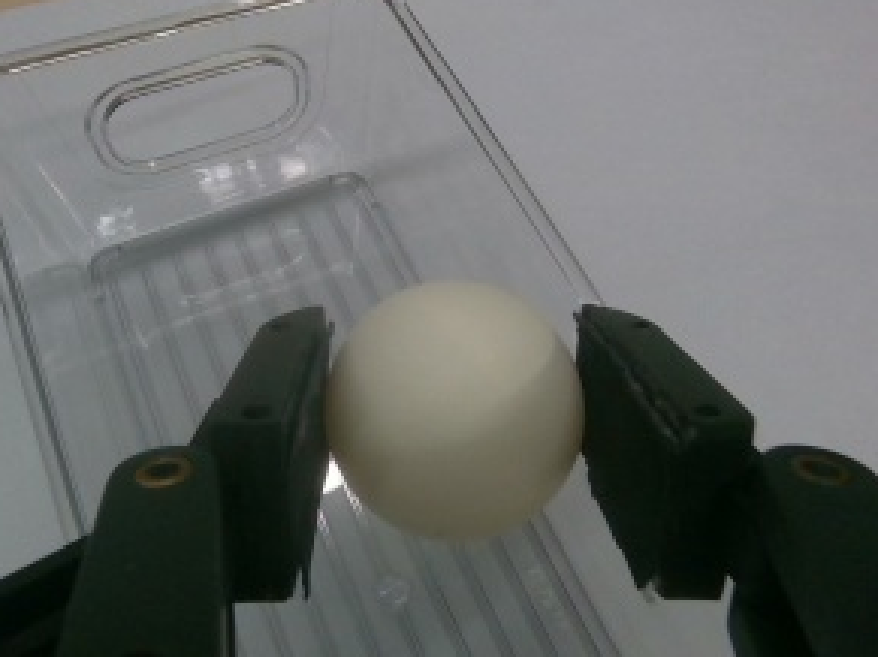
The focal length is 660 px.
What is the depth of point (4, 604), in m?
0.063
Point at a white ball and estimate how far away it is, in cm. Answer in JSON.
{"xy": [454, 384], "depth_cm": 8.4}
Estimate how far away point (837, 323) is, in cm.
21.5
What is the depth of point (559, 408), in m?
0.089
